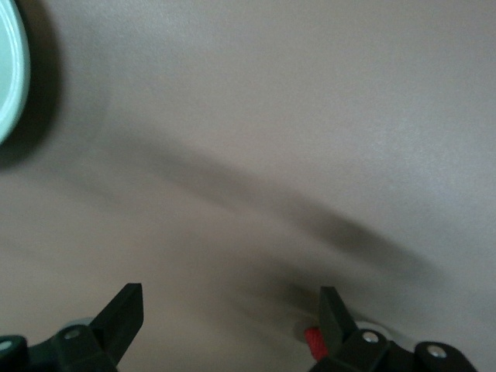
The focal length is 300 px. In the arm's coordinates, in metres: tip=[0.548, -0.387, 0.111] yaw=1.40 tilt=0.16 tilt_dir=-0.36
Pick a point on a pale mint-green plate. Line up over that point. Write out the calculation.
Pale mint-green plate: pixel (14, 52)
Going straight down, the gripper lands at: (242, 227)
Offset right in the image ≈ -0.161 m
Offset up in the image ≈ 0.147 m
Image right, in the arm's axes = (cos(yaw), sin(yaw)) = (cos(1.40), sin(1.40)) = (0.170, 0.985)
Image up, in the arm's axes = (-sin(yaw), cos(yaw)) = (-0.985, 0.170)
Move = offset right * image right + offset up * image up = -0.161 * (0.170, 0.985) + 0.147 * (-0.985, 0.170) = (-0.172, -0.134) m
New position = tip + move = (0.548, -0.387) + (-0.172, -0.134) = (0.376, -0.521) m
Length of the move = sqrt((-0.172)^2 + (-0.134)^2) = 0.218 m
Lined up already (within 0.02 m)? 0.218 >= 0.02, so no
